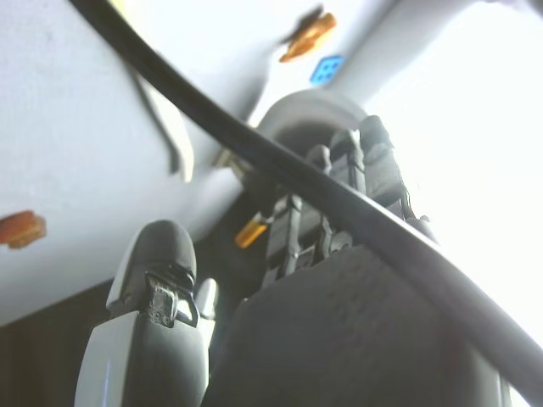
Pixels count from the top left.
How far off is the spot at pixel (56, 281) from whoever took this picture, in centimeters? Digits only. 53.0
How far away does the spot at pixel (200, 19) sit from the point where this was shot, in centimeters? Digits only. 23.7
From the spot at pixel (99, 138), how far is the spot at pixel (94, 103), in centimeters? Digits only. 5.0
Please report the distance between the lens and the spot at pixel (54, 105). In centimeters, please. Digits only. 22.6
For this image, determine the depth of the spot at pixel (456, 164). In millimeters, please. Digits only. 447
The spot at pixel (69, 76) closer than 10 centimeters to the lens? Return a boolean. false
